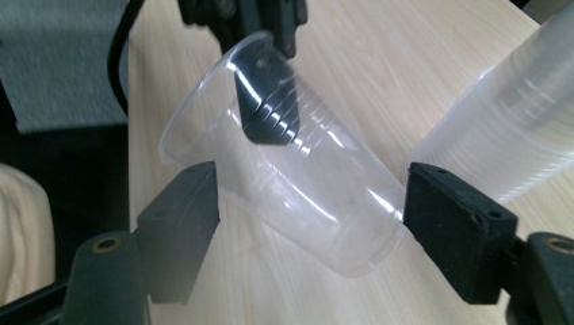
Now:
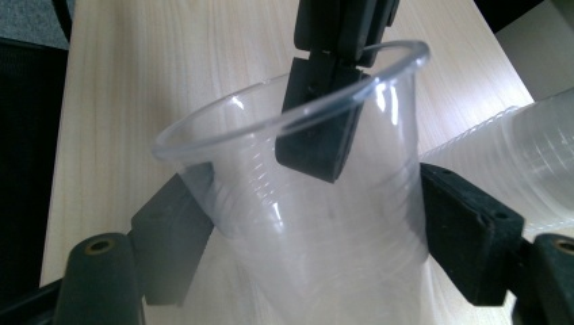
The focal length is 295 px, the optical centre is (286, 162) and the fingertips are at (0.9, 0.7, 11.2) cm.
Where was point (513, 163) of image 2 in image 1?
[498, 115]
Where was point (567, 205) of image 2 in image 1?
[564, 141]
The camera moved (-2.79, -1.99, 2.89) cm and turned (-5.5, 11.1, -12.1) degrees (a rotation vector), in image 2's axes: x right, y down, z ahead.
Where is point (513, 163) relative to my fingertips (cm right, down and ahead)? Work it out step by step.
Match in image 1: (498, 115)
Lens distortion: small
Corrected for the turn = (498, 115) rotated by (5.5, -11.1, 12.1) degrees = (430, 128)
Parallax in x = 430 - 513 = -83 px
Pixels from centre = 430 - 286 = 144 px
Depth = (focal length * move right - pixels from centre * move ahead) / parallax = (295 * (-2.79) - 144 * 2.89) / (-83) = (-823.05 - 416.16) / (-83) = -1239.21 / (-83) = 14.9 cm
Right of the camera = (x - centre x) * depth / focal length = (513 - 286) * 14.9 / 295 = 11.5 cm
Down from the camera = (y - centre y) * depth / focal length = (163 - 162) * 14.9 / 295 = 0.1 cm
From the fingertips = (right, down, depth) - fingertips = (11.5, 0.1, 14.9) - (0.9, 0.7, 11.2) = (10.6, -0.6, 3.7) cm
Between the fingers? no
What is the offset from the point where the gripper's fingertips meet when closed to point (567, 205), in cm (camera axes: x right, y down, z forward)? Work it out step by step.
Match in image 1: (564, 141)
Lens distortion: small
Corrected for the turn = (564, 141) rotated by (5.5, -11.1, 12.1) degrees = (474, 163)
Parallax in x = 474 - 567 = -93 px
Pixels from centre = 474 - 286 = 188 px
Depth = (focal length * move right - pixels from centre * move ahead) / parallax = (295 * (-2.79) - 188 * 2.89) / (-93) = (-823.05 - 543.32) / (-93) = -1366.37 / (-93) = 14.7 cm
Right of the camera = (x - centre x) * depth / focal length = (567 - 286) * 14.7 / 295 = 14.0 cm
Down from the camera = (y - centre y) * depth / focal length = (205 - 162) * 14.7 / 295 = 2.1 cm
From the fingertips = (right, down, depth) - fingertips = (14.0, 2.1, 14.7) - (0.9, 0.7, 11.2) = (13.1, 1.4, 3.5) cm
Between the fingers? no
